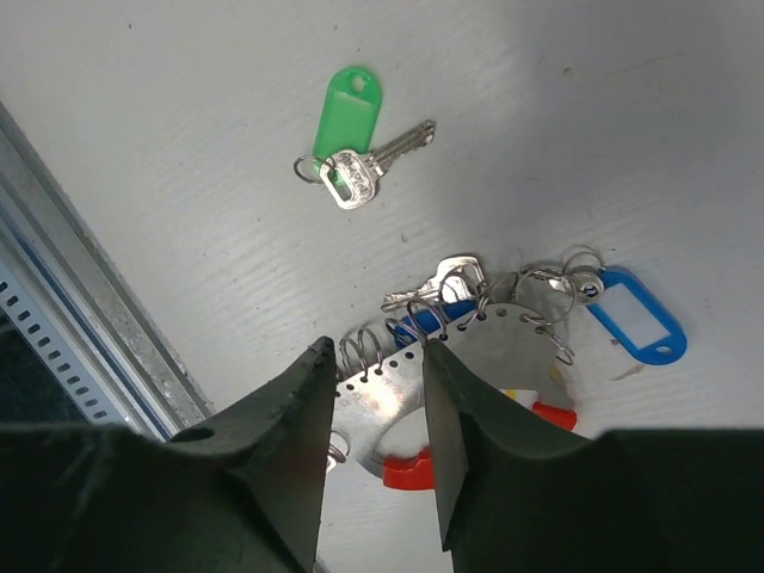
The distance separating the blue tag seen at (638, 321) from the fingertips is 11.4 centimetres.
